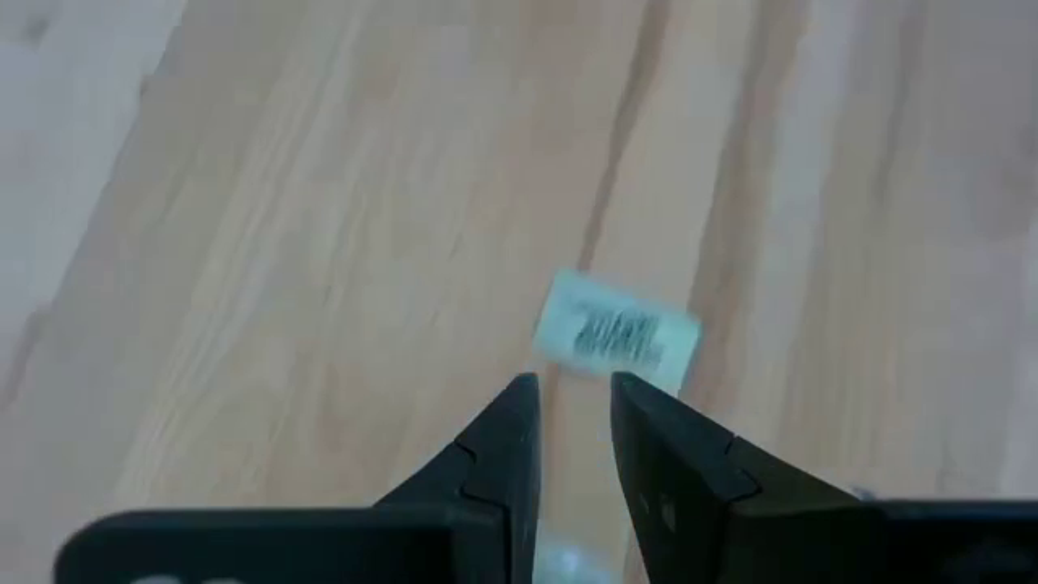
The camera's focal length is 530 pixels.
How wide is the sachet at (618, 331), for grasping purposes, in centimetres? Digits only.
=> 3.2
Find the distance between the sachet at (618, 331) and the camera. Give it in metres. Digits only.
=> 0.200
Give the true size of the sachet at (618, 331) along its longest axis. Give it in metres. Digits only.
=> 0.061
